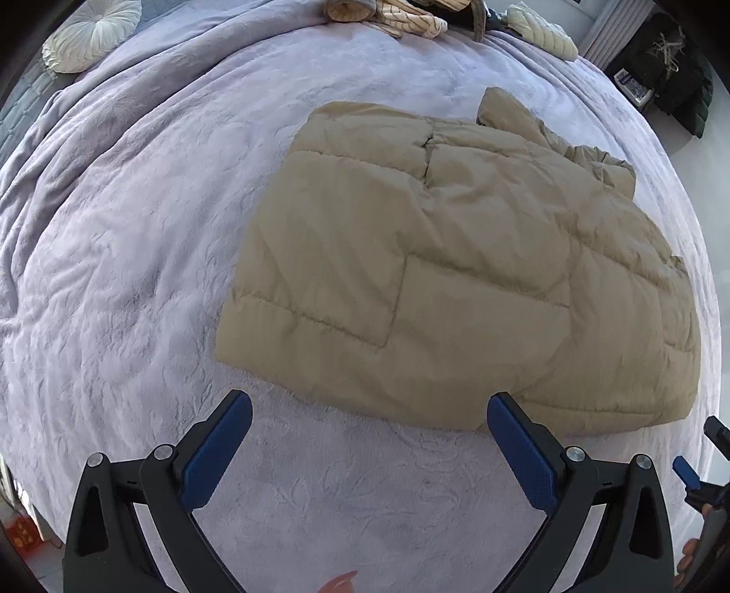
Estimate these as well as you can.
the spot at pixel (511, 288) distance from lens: 16 centimetres.
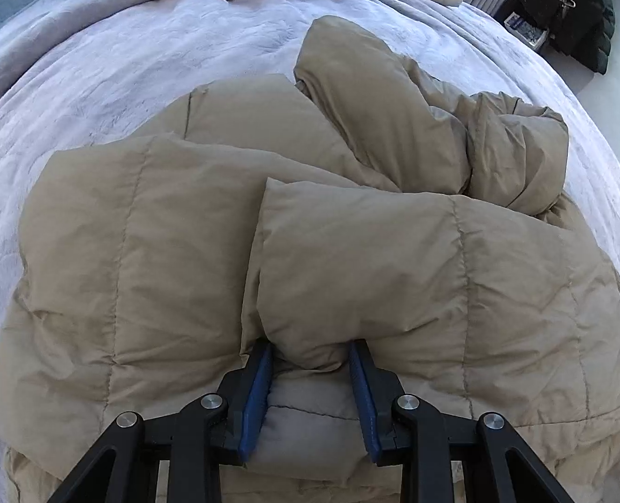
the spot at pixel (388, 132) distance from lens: 13 centimetres.
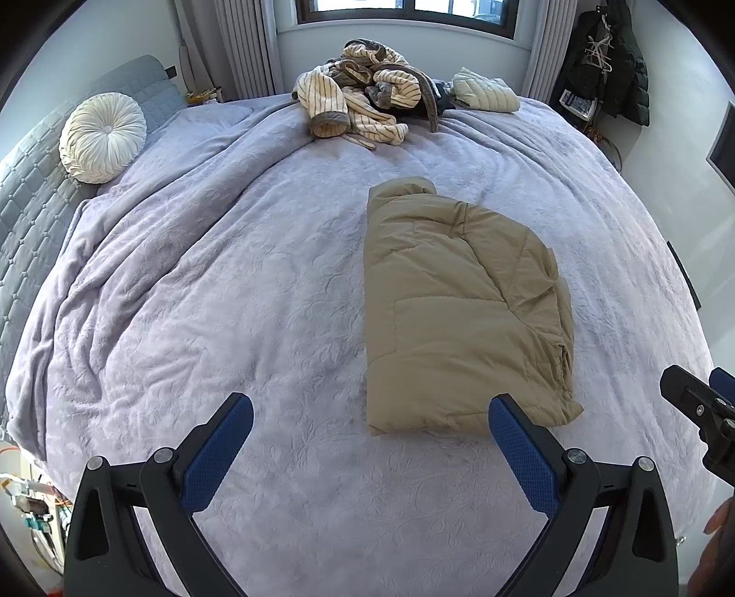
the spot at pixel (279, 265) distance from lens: 44 centimetres.
